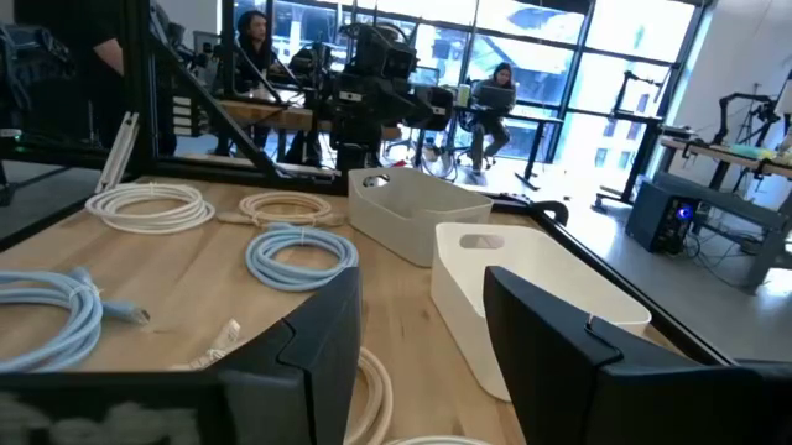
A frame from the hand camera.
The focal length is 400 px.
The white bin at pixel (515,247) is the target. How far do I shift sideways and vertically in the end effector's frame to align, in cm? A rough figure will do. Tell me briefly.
Move 14 cm right and 15 cm down.
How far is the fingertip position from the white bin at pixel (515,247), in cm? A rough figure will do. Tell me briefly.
About 41 cm from the white bin at pixel (515,247).
